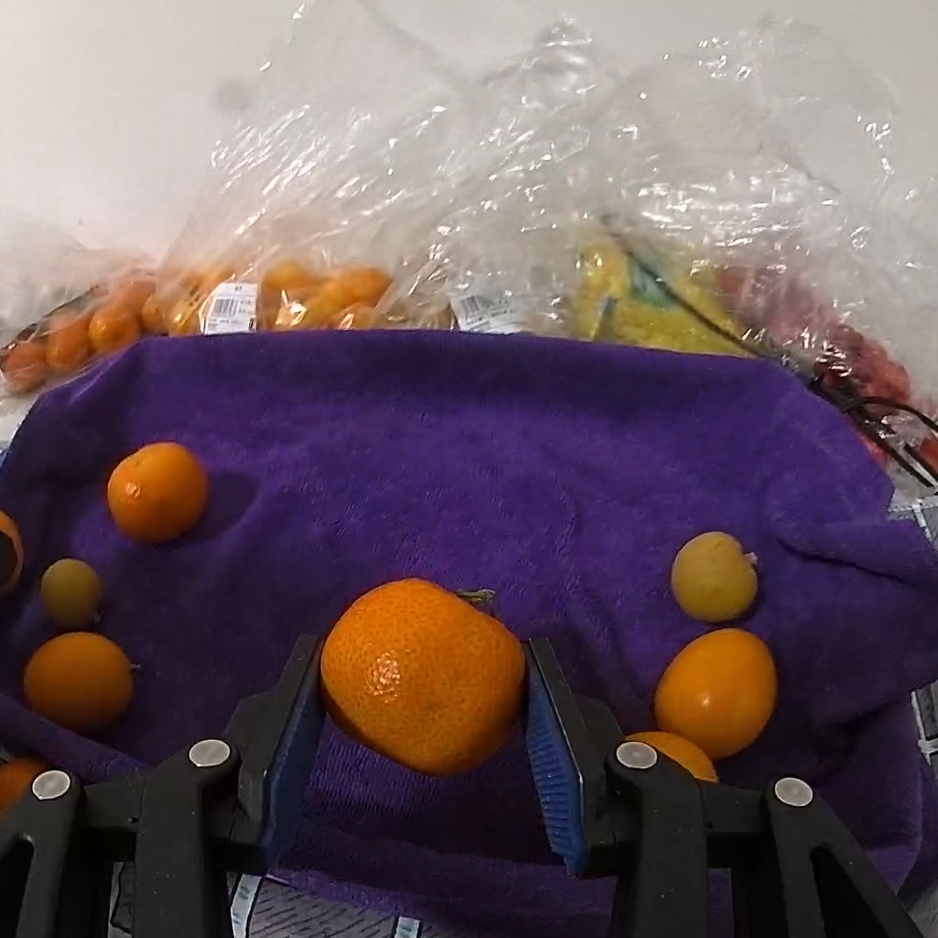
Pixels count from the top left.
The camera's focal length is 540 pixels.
If someone dragged the larger orange near (420, 675) to the purple towel near (542, 472), would that drag bring the object closer to the camera or farther from it?
Options: farther | closer
farther

if the fingers only open to 2.1 centimetres, is the larger orange near (420, 675) too wide for them?
Options: Yes | No
Yes

In the image, to move the larger orange near (420, 675) to the purple towel near (542, 472), is the direction down or up?
Options: up | down
up

